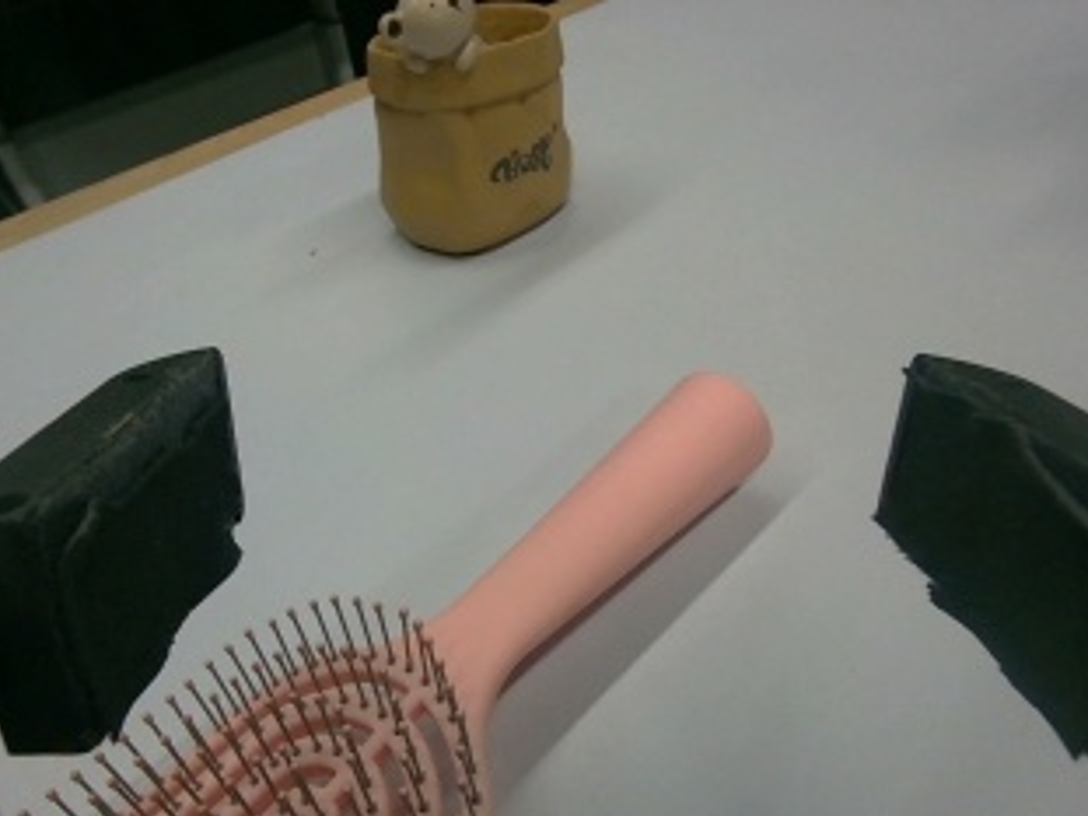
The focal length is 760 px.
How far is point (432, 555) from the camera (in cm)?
19.8
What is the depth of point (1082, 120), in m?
0.349
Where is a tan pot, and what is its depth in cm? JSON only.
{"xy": [470, 131], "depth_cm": 28.3}
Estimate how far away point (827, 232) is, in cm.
29.8
